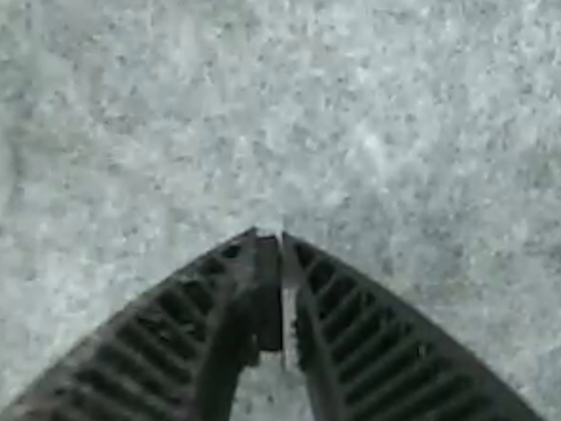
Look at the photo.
which one is more distant point (x=126, y=401) or point (x=72, y=4)
point (x=72, y=4)
Could you work out the distance between point (x=72, y=4) and point (x=372, y=183) in cm? Leave out the unit.
5.3
I'm checking: point (x=165, y=215) further than 30 cm from the camera?
nope
How far is point (x=431, y=19) located from point (x=527, y=18) in cm? Leave out the unit.
1.6
What's the 3D distance point (x=86, y=145) to point (x=165, y=215) in cm? Leave out the unit.
1.6
I want to know how far point (x=527, y=18) is from the camera. Use cm. Leave out the unit.
13.6
What distance is point (x=431, y=19) from the camera at in cm? Leave out the unit.
13.4
Tell me if point (x=372, y=183) is nearer to the camera than 5.5 cm.
nope
